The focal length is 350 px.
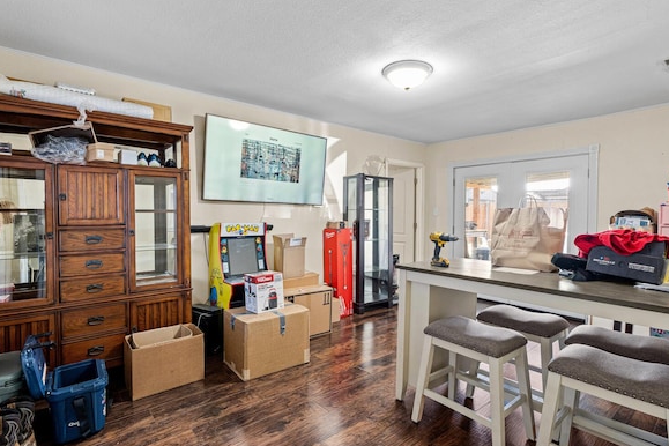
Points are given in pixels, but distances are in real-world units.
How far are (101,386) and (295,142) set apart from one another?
2838 millimetres

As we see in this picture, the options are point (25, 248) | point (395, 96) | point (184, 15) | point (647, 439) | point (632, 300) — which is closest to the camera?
point (632, 300)

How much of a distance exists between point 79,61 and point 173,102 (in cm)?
73

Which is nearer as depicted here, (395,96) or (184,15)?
(184,15)

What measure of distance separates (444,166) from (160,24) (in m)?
4.32

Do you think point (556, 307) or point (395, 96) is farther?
point (395, 96)

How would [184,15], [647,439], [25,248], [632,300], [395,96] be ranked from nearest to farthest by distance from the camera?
[632,300], [647,439], [184,15], [25,248], [395,96]

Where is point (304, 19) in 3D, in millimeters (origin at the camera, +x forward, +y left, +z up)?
(2078, 177, 1223)

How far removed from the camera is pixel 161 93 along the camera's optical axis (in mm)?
3237

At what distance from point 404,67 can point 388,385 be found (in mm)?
2378

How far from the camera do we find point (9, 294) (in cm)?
240

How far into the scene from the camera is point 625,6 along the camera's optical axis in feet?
6.04

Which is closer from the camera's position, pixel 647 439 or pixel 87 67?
pixel 647 439

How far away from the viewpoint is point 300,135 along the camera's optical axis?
4.02 m

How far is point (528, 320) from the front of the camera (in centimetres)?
207

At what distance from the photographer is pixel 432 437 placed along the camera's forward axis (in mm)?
1931

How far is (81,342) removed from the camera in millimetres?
2541

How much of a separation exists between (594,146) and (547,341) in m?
3.04

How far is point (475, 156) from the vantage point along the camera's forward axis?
5038mm

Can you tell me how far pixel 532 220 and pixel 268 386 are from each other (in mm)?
2092

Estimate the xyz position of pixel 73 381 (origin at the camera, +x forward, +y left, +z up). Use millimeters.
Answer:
(2253, 1634, -996)

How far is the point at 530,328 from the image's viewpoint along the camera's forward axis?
2.03 metres

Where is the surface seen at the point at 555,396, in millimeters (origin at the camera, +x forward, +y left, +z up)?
(1438, -935, -735)
